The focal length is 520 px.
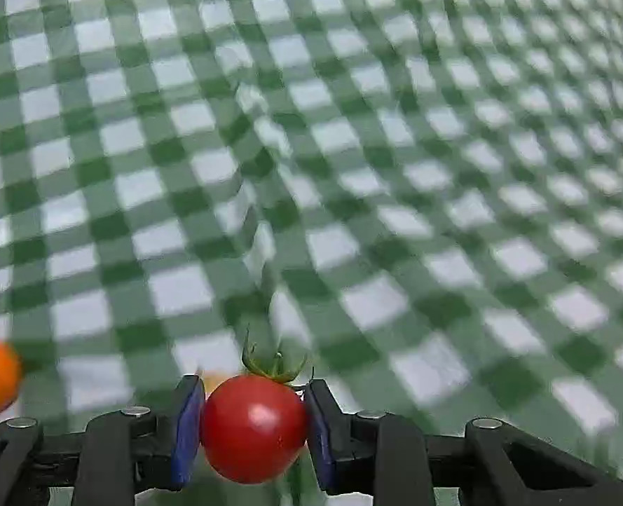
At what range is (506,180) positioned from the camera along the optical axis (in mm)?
412

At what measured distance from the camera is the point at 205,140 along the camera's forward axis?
1.352 ft

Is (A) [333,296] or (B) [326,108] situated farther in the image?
(B) [326,108]

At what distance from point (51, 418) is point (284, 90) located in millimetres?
342

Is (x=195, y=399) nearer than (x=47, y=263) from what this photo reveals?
Yes

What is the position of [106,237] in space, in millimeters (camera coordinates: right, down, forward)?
(-140, -11, 343)

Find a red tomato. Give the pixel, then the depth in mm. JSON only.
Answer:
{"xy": [254, 427], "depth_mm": 120}

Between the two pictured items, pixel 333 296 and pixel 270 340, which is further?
pixel 333 296

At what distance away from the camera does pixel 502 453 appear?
0.081m

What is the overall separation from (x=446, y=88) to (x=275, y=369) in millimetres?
366

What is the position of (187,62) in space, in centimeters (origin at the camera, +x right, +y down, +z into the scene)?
(-11.0, -17.5, 44.7)

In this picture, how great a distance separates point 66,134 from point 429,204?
295mm

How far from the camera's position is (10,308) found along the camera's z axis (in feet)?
0.918

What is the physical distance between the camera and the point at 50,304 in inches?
11.21

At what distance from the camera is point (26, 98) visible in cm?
39.1

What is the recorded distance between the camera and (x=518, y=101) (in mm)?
499

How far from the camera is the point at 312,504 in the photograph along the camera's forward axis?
0.183 metres

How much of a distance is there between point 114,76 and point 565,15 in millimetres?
580
